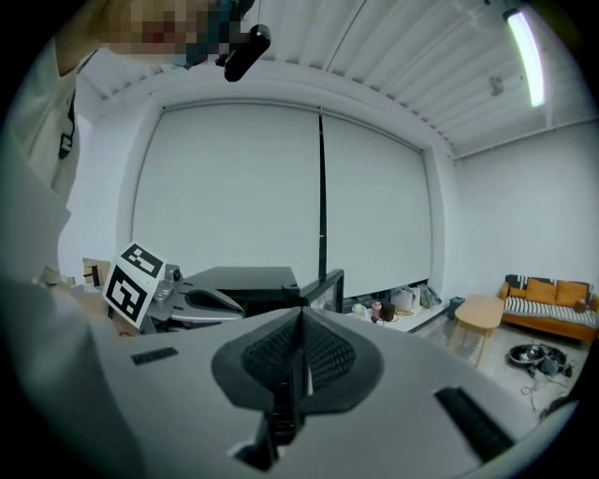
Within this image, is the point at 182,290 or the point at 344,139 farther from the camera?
the point at 344,139

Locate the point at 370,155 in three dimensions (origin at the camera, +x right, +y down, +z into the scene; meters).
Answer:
(0.804, -0.980, 1.427)

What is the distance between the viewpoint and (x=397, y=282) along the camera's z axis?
4.926 feet

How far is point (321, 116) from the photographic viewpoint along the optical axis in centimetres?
128.1

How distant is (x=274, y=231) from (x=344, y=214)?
0.684 metres

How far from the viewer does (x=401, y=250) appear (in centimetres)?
151.9

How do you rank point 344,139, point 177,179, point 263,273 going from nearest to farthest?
point 263,273
point 177,179
point 344,139

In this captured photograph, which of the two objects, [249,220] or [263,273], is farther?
[249,220]

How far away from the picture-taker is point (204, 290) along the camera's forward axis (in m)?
0.203

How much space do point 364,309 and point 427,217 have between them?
1688 millimetres

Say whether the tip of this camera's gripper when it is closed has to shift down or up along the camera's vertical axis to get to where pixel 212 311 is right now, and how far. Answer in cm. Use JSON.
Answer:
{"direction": "down", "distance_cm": 4.8}

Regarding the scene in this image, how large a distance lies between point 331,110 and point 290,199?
1.215 meters

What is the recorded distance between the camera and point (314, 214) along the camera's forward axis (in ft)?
4.134

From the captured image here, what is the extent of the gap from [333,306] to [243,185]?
43.43 inches

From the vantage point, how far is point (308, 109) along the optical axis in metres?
1.233

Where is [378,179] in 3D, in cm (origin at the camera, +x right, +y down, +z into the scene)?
(88.8, -69.3, 144.7)

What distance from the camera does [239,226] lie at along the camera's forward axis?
1.089m

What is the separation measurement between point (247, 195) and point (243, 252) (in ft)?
1.527

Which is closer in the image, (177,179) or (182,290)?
(182,290)

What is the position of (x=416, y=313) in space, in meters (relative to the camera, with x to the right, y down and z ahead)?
(1.412, 0.927, 1.344)

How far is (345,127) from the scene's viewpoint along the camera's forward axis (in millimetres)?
1354

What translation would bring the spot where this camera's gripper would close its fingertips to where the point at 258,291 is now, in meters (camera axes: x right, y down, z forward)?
(-0.109, 0.089, 0.255)

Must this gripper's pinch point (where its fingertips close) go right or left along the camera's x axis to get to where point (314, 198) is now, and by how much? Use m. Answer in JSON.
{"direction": "right", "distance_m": 0.119}

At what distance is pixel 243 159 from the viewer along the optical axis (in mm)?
1090

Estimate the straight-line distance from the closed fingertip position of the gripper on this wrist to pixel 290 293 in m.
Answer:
0.238

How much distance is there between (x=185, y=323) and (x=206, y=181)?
4.050ft

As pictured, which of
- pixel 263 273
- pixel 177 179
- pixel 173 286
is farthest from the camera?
pixel 177 179
